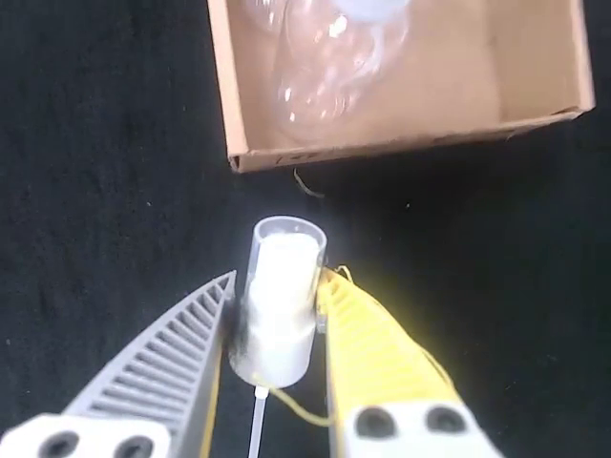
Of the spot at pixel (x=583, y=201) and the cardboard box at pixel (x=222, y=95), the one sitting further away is the spot at pixel (x=583, y=201).
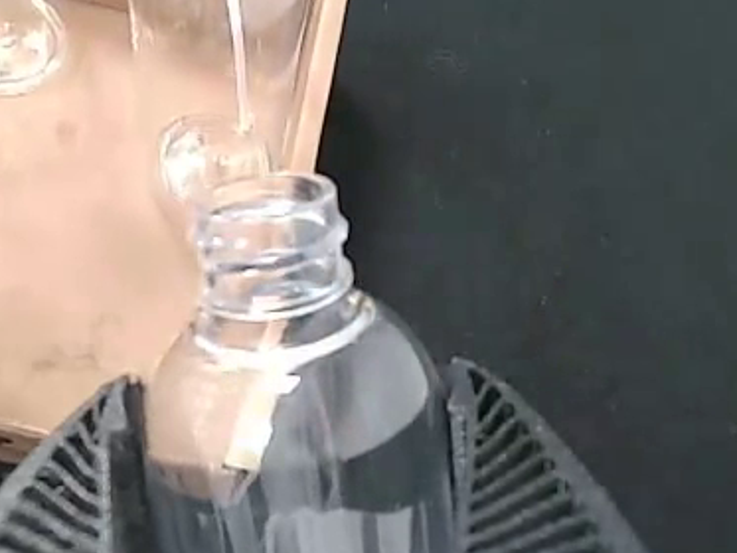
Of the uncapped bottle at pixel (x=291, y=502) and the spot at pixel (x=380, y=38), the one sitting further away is the spot at pixel (x=380, y=38).
